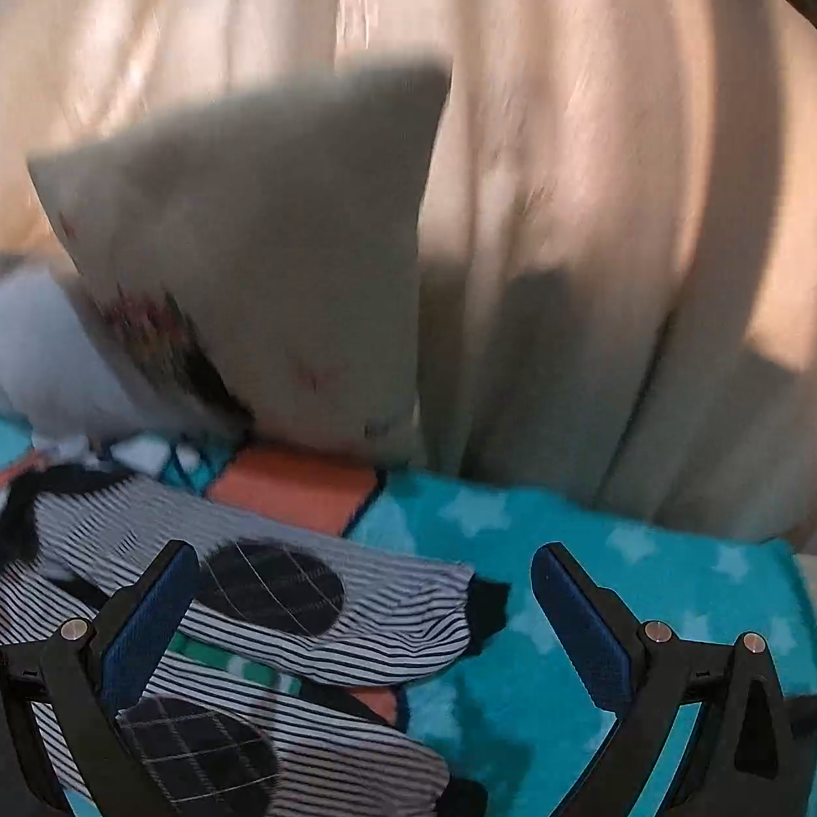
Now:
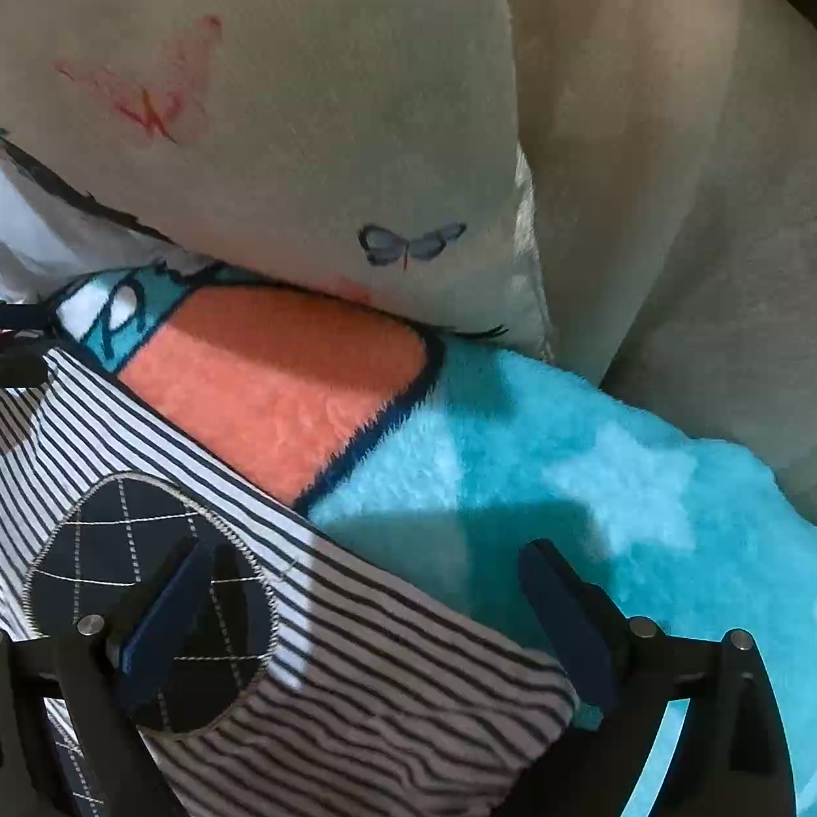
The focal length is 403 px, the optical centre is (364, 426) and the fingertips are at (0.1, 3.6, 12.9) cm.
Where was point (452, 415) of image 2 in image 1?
[396, 498]
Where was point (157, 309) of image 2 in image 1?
[218, 463]
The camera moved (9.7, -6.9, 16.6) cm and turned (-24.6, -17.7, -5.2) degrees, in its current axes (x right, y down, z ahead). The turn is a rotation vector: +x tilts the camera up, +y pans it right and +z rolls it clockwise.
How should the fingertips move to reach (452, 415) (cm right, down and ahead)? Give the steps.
Same point in image 1: (396, 498)
Lens distortion: small
Corrected for the turn = (396, 498) rotated by (24.6, 17.7, 5.2) degrees = (533, 329)
Disparity in y = 329 - 415 = -86 px
Pixels from centre = 329 - 426 = -97 px
Depth = (focal length * move down - pixels from centre * move ahead) / disparity = (403 * (-6.9) - (-97) * 16.6) / (-86) = (-2780.7 - (-1610.2)) / (-86) = -1170.5 / (-86) = 13.6 cm
Right of the camera = (x - centre x) * depth / focal length = (452 - 364) * 13.6 / 403 = 3.0 cm
Down from the camera = (y - centre y) * depth / focal length = (415 - 426) * 13.6 / 403 = -0.4 cm
Offset = (right, down, depth) - fingertips = (3.0, -0.4, 13.6) - (0.1, 3.6, 12.9) = (2.9, -4.0, 0.7) cm
Would closing now pinch that exact spot? no
